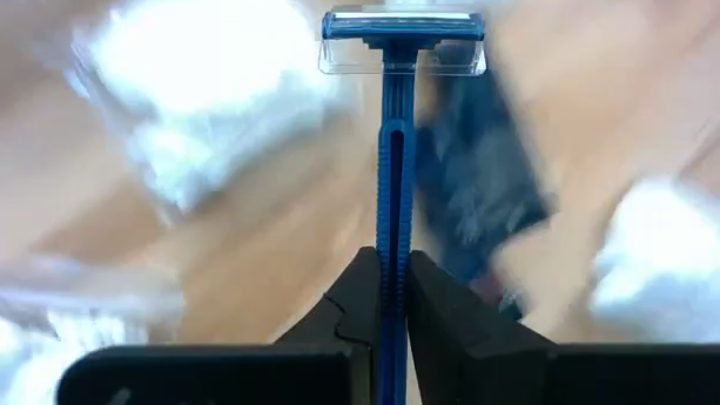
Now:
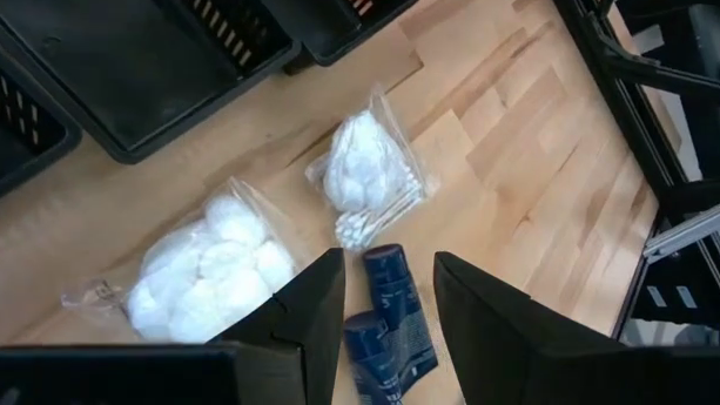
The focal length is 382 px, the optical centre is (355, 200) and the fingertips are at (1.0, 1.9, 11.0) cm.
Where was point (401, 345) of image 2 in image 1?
[491, 165]
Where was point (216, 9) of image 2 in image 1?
out of view
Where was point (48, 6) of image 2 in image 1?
out of view
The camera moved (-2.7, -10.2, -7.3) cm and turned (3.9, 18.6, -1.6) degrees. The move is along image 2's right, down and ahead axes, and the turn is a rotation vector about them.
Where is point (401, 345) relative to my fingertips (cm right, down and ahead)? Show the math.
In image 1: (491, 165)
Lens distortion: small
Without the rotation = (491, 165) rotated by (-3.9, -18.6, 1.6) degrees = (362, 194)
Parallax in y = 194 - 345 = -151 px
Pixels from centre = 194 - 200 = -6 px
Depth = (focal length * move down - pixels from centre * move ahead) / parallax = (382 * (-10.2) - (-6) * (-7.3)) / (-151) = (-3896.4 - 43.8) / (-151) = -3940.2 / (-151) = 26.1 cm
Right of the camera = (x - centre x) * depth / focal length = (401 - 355) * 26.1 / 382 = 3.1 cm
Down from the camera = (y - centre y) * depth / focal length = (345 - 200) * 26.1 / 382 = 9.9 cm
From the fingertips = (right, down, depth) - fingertips = (3.1, 9.9, 26.1) - (1.0, 1.9, 11.0) = (2.1, 8.0, 15.1) cm
Between the fingers? no
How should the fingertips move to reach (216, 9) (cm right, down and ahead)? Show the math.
In image 1: out of view, so can't triangulate
Depth by eye ≈ 21.9 cm
Right of the camera = (x - centre x) * depth / focal length = (216 - 355) * 21.9 / 382 = -8.0 cm
Down from the camera = (y - centre y) * depth / focal length = (9 - 200) * 21.9 / 382 = -10.9 cm
From the fingertips = (right, down, depth) - fingertips = (-8.0, -10.9, 21.9) - (1.0, 1.9, 11.0) = (-9.0, -12.8, 10.9) cm
Between the fingers? no
